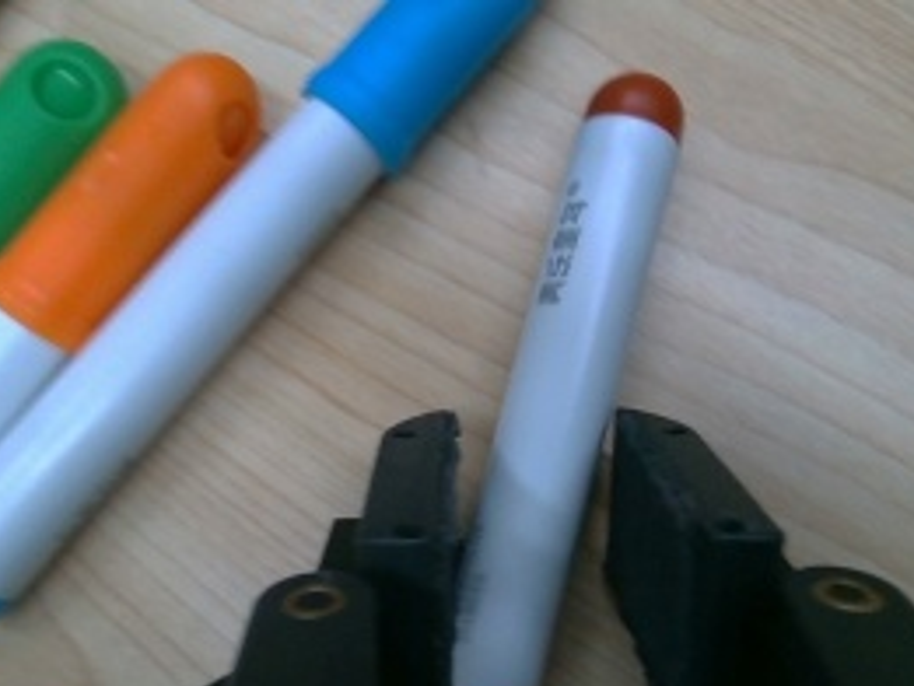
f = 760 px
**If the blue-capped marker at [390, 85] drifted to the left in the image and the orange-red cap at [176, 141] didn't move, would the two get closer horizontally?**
Yes

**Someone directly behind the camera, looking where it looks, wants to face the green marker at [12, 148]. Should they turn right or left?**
Left

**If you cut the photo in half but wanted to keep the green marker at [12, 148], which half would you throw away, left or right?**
Right

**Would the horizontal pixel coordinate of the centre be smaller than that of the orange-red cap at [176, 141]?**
No

